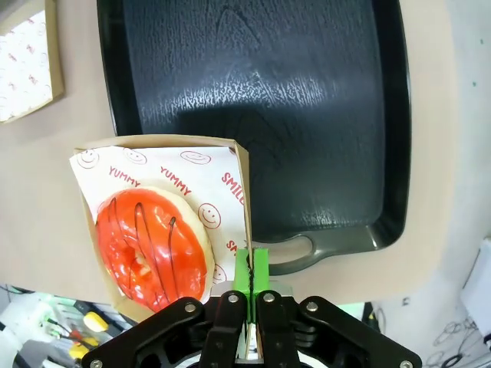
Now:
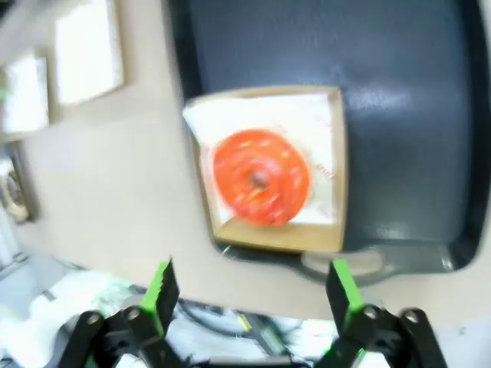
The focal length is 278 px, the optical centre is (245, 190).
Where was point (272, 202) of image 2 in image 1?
hidden
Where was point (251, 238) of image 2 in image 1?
hidden
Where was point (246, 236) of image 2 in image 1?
hidden
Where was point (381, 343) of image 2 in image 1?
on the gripper
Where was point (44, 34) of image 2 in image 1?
out of view
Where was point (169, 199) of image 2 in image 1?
hidden
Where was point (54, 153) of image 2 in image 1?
out of view
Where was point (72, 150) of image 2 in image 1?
[4, 169]
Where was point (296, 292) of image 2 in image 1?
hidden
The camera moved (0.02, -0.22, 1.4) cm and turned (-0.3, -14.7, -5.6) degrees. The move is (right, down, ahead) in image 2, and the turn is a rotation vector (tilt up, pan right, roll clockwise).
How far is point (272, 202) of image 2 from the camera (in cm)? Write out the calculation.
Same point in image 1: hidden, so can't triangulate
Depth ≈ 24.9 cm
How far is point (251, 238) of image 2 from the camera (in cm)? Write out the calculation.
Same point in image 1: hidden, so can't triangulate
Depth ≈ 27.7 cm
